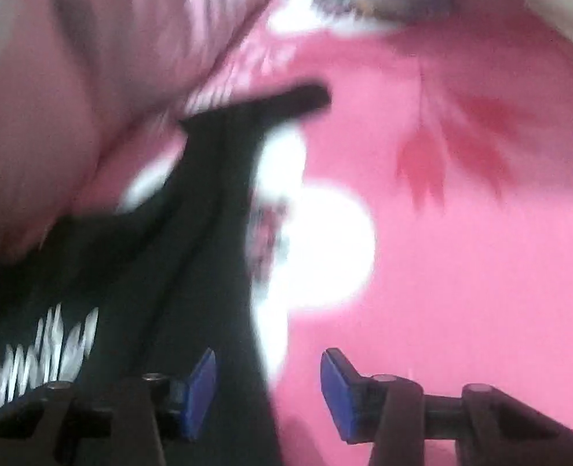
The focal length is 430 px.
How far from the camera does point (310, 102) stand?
34.8cm

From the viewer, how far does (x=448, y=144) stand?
267 mm

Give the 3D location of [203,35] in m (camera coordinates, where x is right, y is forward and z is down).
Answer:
(-0.096, 0.473, -0.238)

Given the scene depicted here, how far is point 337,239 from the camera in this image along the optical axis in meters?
0.258

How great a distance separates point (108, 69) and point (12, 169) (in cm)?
13.7

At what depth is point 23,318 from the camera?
329 millimetres

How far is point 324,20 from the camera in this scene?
43.1cm

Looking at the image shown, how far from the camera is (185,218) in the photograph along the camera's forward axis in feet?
0.988

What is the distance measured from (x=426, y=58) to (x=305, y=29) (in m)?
0.161

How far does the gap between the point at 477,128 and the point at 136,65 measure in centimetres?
33.0

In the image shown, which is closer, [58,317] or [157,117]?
[58,317]

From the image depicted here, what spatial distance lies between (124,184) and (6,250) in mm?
173

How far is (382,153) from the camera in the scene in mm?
284

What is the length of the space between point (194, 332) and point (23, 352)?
182 millimetres

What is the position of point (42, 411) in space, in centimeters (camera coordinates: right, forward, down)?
(-4.9, 7.1, 3.5)

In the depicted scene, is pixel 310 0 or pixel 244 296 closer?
pixel 244 296

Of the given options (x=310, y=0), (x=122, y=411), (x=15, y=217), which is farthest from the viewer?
(x=310, y=0)

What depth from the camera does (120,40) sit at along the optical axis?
383 mm

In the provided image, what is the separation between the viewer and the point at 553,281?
18.8 centimetres

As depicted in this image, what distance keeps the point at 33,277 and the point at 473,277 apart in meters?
0.359

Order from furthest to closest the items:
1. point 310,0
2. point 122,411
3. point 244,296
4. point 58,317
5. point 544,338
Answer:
point 310,0, point 58,317, point 244,296, point 544,338, point 122,411

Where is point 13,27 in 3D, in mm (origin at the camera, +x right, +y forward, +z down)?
(-226, 282, -180)

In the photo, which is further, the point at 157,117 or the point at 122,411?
the point at 157,117
